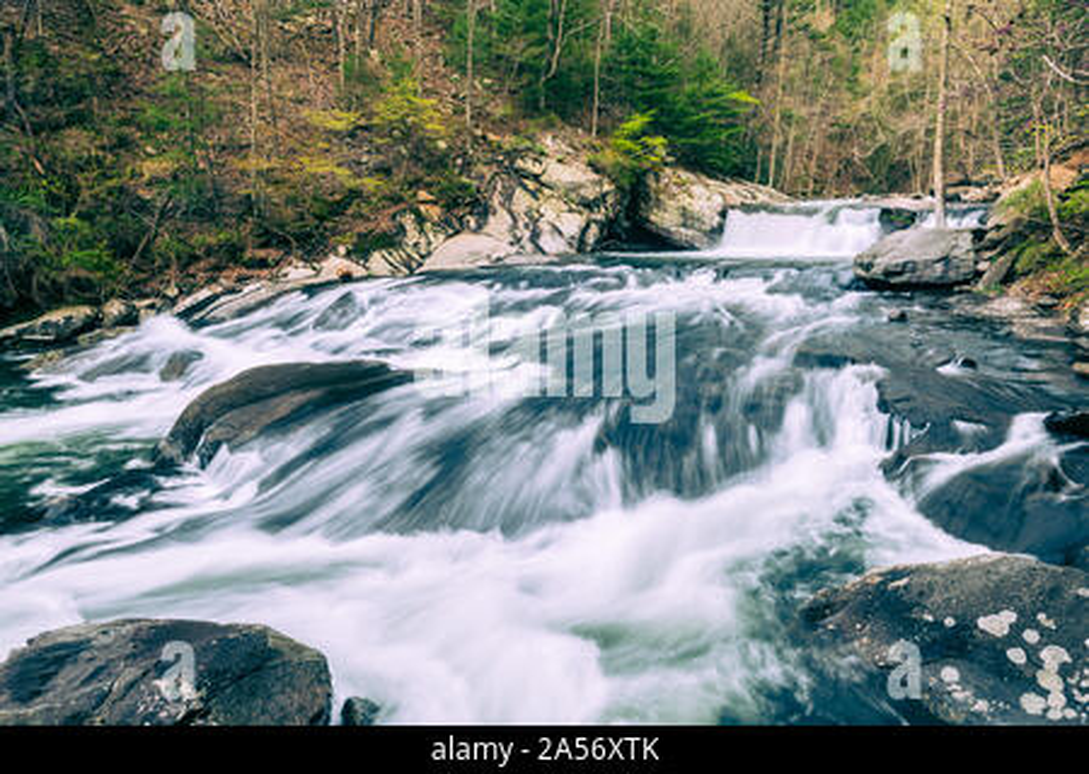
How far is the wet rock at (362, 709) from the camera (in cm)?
260.7
